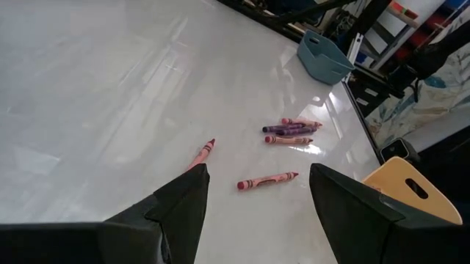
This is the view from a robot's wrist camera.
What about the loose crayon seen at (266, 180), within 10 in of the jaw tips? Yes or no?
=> Yes
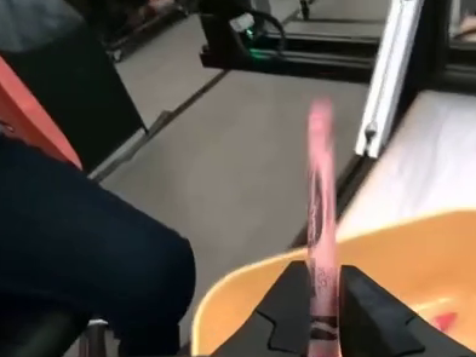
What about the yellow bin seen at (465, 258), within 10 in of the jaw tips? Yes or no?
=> Yes
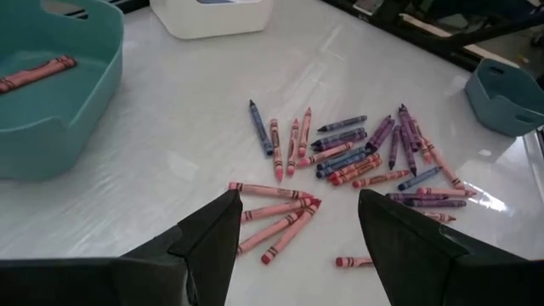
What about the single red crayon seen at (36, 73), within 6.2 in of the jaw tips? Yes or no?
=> No
